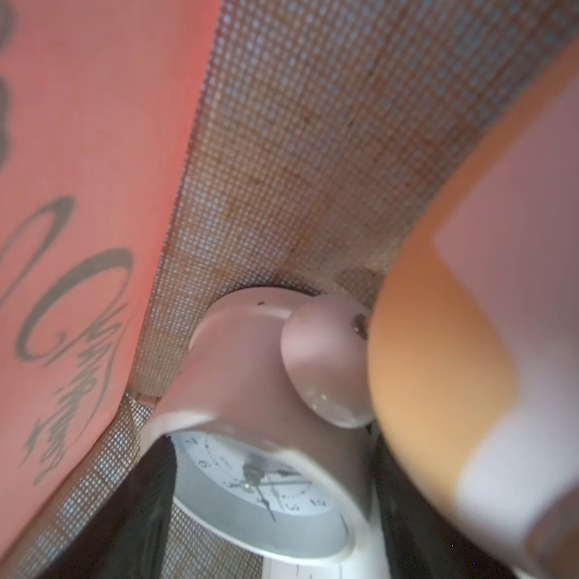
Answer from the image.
The TCP reaches the alarm clock located at (x=237, y=406) after a tool-frame translation of 1.2 centimetres to the left, 2.2 centimetres up and 0.2 centimetres forward.
